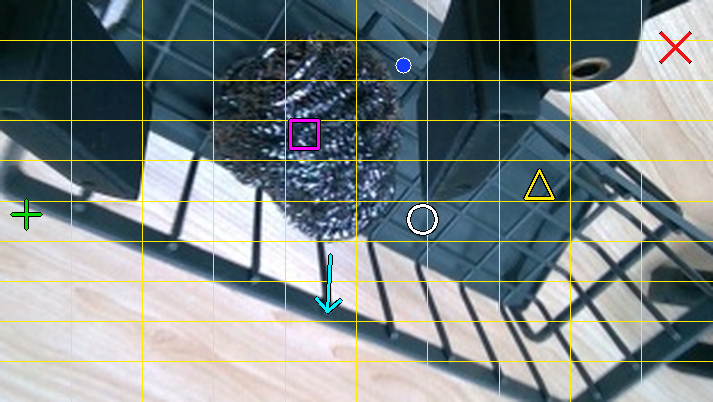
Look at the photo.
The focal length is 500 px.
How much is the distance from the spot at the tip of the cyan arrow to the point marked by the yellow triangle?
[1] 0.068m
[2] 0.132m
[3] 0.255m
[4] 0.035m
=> 2
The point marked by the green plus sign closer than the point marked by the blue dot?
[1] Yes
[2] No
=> 2
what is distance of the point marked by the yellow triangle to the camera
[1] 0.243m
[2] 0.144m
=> 1
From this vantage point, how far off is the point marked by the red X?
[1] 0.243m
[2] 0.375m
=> 1
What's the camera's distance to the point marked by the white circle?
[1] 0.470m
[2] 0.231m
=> 2
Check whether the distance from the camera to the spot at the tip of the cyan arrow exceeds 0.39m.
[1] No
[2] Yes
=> 1
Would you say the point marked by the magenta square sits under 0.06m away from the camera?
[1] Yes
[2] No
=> 2
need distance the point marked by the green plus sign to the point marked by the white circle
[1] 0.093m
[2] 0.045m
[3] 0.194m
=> 3
